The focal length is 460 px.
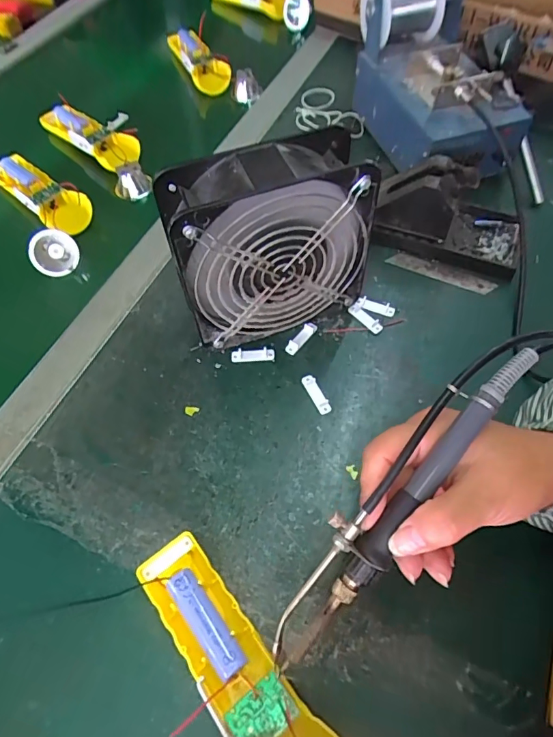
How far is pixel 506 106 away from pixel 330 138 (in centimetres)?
26.0

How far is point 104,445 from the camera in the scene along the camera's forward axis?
363mm

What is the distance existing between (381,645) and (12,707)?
228 millimetres

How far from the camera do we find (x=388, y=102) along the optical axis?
0.52m

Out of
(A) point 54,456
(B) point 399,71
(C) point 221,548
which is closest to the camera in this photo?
(C) point 221,548

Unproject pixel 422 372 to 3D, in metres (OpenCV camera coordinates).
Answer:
(0.124, 0.003, 0.388)

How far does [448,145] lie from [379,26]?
0.600 feet

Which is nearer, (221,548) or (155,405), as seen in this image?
(221,548)

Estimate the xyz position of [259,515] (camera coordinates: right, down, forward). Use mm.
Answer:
(-12, 106, 332)

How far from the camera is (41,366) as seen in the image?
15.69 inches

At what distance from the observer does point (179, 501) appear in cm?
33.9

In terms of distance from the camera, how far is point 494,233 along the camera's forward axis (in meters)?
0.46

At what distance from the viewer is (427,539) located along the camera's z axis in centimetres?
22.0

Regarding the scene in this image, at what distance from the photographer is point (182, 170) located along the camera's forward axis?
1.049 feet

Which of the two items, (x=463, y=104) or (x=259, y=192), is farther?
(x=463, y=104)

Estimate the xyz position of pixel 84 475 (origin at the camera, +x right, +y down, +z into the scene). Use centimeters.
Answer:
(-14.7, 8.2, 35.1)

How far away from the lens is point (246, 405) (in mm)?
379

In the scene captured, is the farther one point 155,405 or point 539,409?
point 155,405

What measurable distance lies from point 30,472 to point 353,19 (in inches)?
28.33

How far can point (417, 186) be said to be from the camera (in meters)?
0.42

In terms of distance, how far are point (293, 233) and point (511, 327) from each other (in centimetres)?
22.1

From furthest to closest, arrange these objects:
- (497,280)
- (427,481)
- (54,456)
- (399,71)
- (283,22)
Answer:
(283,22), (399,71), (497,280), (54,456), (427,481)

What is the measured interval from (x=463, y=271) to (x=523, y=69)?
0.962 ft
